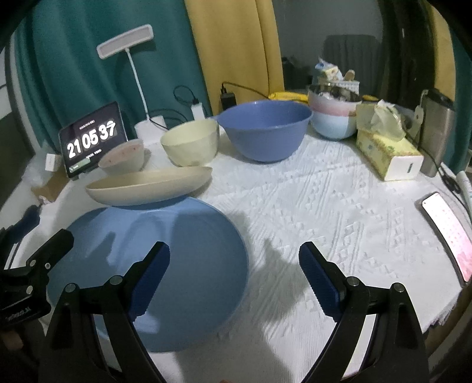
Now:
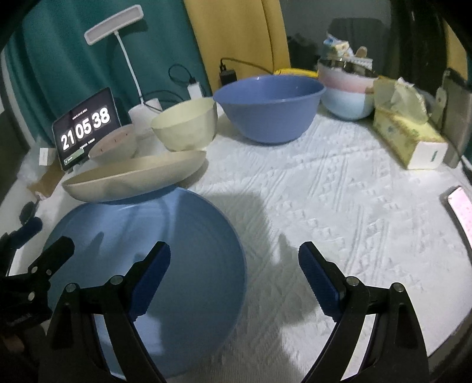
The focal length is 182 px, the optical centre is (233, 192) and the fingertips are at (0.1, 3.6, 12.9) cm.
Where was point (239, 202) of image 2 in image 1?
[240, 210]
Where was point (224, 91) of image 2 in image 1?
[226, 115]
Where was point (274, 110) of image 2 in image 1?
[269, 135]
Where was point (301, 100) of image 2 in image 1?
[292, 126]
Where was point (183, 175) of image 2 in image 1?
[191, 188]
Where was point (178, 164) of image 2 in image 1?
[188, 179]
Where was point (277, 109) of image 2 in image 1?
[272, 134]
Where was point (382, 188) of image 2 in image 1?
[359, 197]
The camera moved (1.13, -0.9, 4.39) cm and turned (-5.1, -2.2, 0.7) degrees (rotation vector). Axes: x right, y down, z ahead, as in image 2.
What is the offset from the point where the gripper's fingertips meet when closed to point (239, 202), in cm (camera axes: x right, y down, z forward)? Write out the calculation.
In image 1: (240, 210)
Lens distortion: small
With the camera's turn undone = (240, 210) rotated by (5.1, 2.2, -0.7) degrees = (247, 194)
Parallax in x = 247 - 239 = 8 px, too small to triangulate
Depth ≈ 19.8 cm
Right of the camera = (x - centre x) · depth / focal length = (239 - 233) · 19.8 / 182 = 0.7 cm
Down from the camera = (y - centre y) · depth / focal length = (202 - 192) · 19.8 / 182 = 1.1 cm
Offset = (right, down, depth) - fingertips = (0.7, 1.1, 19.8) - (0.1, 3.6, 12.9) = (0.6, -2.5, 6.9) cm
Would the fingertips close on that exact spot? no
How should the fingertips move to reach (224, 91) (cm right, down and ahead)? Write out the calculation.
In image 1: (226, 115)
Lens distortion: too large to triangulate
Depth ≈ 26.3 cm
Right of the camera ≈ -1.6 cm
Down from the camera ≈ -16.4 cm
Offset = (right, down, depth) - fingertips = (-1.6, -16.4, 26.3) - (0.1, 3.6, 12.9) = (-1.7, -20.0, 13.4) cm
Would the fingertips close on that exact spot? no
